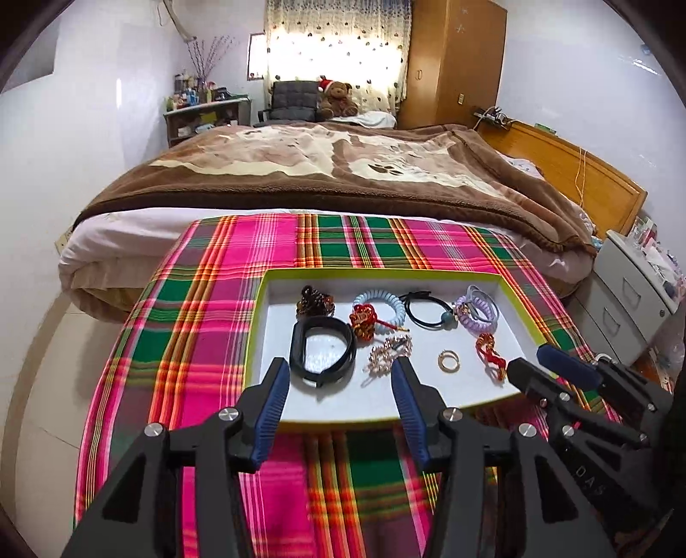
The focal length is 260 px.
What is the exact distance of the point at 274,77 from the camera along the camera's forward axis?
179.7 cm

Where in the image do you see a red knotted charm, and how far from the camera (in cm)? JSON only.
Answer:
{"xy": [363, 322], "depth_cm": 22.9}

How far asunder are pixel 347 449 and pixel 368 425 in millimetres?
27

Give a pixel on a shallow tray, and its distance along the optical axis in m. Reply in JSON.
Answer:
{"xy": [516, 333], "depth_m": 0.251}

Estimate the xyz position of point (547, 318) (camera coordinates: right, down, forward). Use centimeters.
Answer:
(28.6, 3.1, 27.9)

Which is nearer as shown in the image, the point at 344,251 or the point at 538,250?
the point at 344,251

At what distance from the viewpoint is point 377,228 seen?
390mm

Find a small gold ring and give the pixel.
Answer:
(448, 359)

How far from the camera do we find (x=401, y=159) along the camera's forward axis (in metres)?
1.014

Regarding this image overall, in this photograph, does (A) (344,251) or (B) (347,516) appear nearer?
(B) (347,516)

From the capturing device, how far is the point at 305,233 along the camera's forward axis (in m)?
0.363

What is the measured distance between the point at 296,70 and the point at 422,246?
254.4 centimetres

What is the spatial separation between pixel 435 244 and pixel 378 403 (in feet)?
0.894

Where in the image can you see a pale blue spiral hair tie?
[382, 301]

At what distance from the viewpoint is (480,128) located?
5.056ft

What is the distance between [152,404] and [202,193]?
1.537 feet

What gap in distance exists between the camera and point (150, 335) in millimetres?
212

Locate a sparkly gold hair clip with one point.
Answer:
(388,354)

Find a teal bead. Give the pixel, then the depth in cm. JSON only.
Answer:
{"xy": [447, 317], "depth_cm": 25.1}

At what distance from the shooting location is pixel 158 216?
447 mm

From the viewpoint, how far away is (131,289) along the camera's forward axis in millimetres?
481

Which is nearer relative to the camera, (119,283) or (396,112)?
(119,283)

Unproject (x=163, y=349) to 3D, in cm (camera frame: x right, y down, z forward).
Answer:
(-16.4, 5.0, 20.3)
